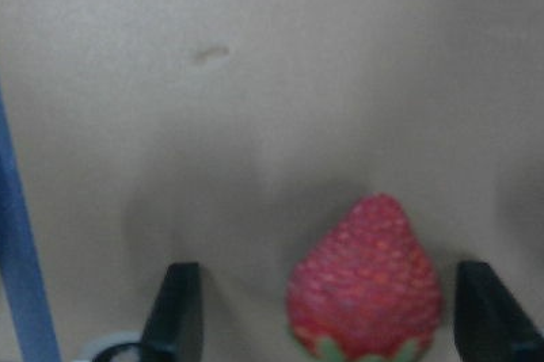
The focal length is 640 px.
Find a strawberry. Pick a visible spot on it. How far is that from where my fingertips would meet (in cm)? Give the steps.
Where the fingertips would meet: pixel (329, 299), depth ≈ 15.9 cm
Strawberry: pixel (364, 293), depth ≈ 13.0 cm
Forward = object depth - fingertip depth = 13.0 - 15.9 = -2.9 cm
Right of the fingertips ≈ 0.5 cm
Down from the fingertips ≈ -0.8 cm
Distance = √(forward² + right² + down²) = √((-2.9)² + 0.5² + (-0.8)²) = 3.0 cm
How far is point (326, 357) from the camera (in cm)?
13.7
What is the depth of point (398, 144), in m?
0.135
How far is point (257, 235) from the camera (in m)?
0.144
